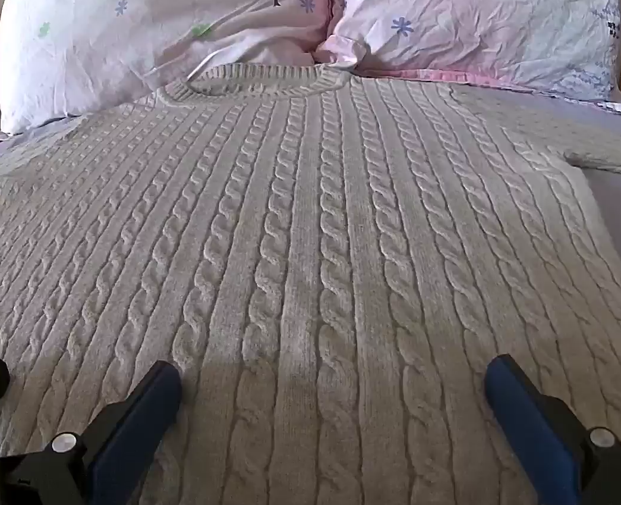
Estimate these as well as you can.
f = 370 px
Q1. What depth would a depth sensor at the camera report for the point at (457, 478) in millimetres? Use a full sentence.
A1. The range from the camera to the point at (457, 478) is 72 mm.

Q2. What depth would a depth sensor at the camera report for the point at (462, 361) in millimetres? Use a full sentence.
A2. The range from the camera to the point at (462, 361) is 98 mm.

Q3. What depth would a depth sensor at the camera report for the point at (472, 27) in millimetres? Use a full sentence.
A3. The range from the camera to the point at (472, 27) is 365 mm.

Q4. What depth would a depth sensor at the camera report for the point at (145, 406) in millimetres? Use a full sentence.
A4. The range from the camera to the point at (145, 406) is 77 mm.

Q5. What depth would a depth sensor at the camera report for the point at (485, 309) in millimetres? Use a full sentence.
A5. The range from the camera to the point at (485, 309) is 113 mm.

Q6. What depth would a depth sensor at the camera report for the point at (361, 439) in millimetres? Use a full sentence.
A6. The range from the camera to the point at (361, 439) is 84 mm.

Q7. Roughly how far is the point at (472, 27) from the point at (498, 16) in the actual scene in millimetres? Use a full sentence.
A7. The real-world distance between the point at (472, 27) and the point at (498, 16) is approximately 40 mm.

Q8. Need depth of the point at (498, 16) from the camera. (Unit: millimetres) Use a full sentence.
A8. Along the camera's viewing axis, the point at (498, 16) is 348 mm out.

